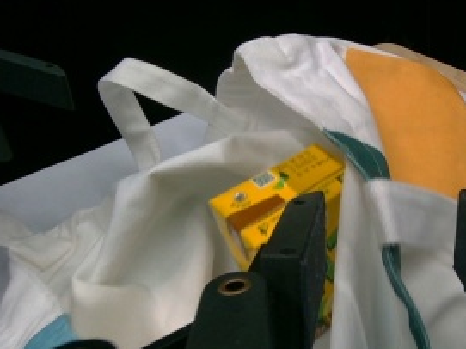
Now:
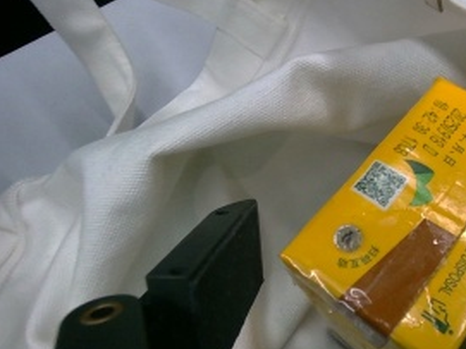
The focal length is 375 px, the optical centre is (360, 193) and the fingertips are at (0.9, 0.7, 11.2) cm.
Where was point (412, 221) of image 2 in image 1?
[271, 193]
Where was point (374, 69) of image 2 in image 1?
[277, 140]
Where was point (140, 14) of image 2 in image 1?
[174, 130]
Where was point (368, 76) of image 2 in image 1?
[274, 143]
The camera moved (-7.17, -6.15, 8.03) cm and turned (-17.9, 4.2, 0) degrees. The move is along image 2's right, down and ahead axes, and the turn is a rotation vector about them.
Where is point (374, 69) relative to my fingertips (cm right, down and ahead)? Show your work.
Same point in image 1: (277, 140)
Lens distortion: small
Without the rotation = (277, 140) rotated by (17.9, -4.2, 0) degrees = (237, 8)
Parallax in x = 237 - 374 = -137 px
Pixels from centre = 237 - 360 = -123 px
Depth = (focal length * move right - pixels from centre * move ahead) / parallax = (375 * (-7.17) - (-123) * 8.03) / (-137) = (-2688.75 - (-987.69)) / (-137) = -1701.06 / (-137) = 12.4 cm
Right of the camera = (x - centre x) * depth / focal length = (374 - 360) * 12.4 / 375 = 0.5 cm
Down from the camera = (y - centre y) * depth / focal length = (69 - 193) * 12.4 / 375 = -4.1 cm
Offset = (right, down, depth) - fingertips = (0.5, -4.1, 12.4) - (0.9, 0.7, 11.2) = (-0.4, -4.8, 1.2) cm
Is that point where the fingertips would close? no
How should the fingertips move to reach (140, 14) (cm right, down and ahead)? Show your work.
Same point in image 1: (174, 130)
Lens distortion: small
Without the rotation = (174, 130) rotated by (17.9, -4.2, 0) degrees = (114, -8)
Parallax in x = 114 - 140 = -26 px
Pixels from centre = 114 - 360 = -246 px
Depth = (focal length * move right - pixels from centre * move ahead) / parallax = (375 * (-7.17) - (-246) * 8.03) / (-26) = (-2688.75 - (-1975.38)) / (-26) = -713.37 / (-26) = 27.4 cm
Right of the camera ~ -16.3 cm
Down from the camera ~ -13.2 cm
Offset = (right, down, depth) - fingertips = (-16.3, -13.2, 27.4) - (0.9, 0.7, 11.2) = (-17.2, -13.9, 16.2) cm
Is that point where the fingertips would close? no
